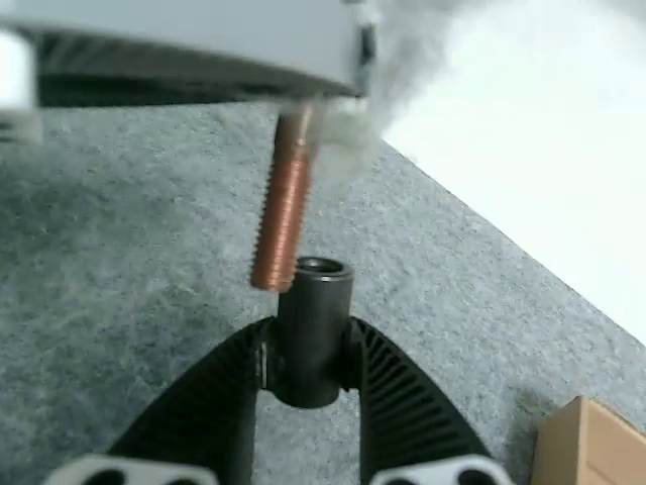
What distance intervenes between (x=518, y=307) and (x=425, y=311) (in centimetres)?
10.2

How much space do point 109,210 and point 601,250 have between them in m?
0.400

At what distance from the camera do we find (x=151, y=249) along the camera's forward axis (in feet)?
0.822

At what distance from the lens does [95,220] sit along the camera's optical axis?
248 millimetres

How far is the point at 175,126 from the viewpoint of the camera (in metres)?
0.338

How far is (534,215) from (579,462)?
25.8 centimetres

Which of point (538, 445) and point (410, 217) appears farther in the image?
point (410, 217)

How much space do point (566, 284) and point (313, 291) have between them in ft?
1.303

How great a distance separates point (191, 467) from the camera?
0.232 feet

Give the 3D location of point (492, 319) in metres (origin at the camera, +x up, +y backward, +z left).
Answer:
(-0.058, -0.345, -0.119)

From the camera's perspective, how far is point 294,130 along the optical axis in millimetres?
98

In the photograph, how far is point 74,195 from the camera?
0.831ft

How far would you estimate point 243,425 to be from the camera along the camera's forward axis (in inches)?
3.47

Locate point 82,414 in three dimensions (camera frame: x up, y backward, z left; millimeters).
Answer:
(-68, -180, 100)

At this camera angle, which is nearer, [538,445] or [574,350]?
[538,445]

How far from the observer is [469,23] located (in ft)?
1.336

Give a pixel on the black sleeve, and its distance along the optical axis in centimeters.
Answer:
(314, 318), 11.4 centimeters

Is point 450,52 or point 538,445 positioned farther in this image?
point 450,52
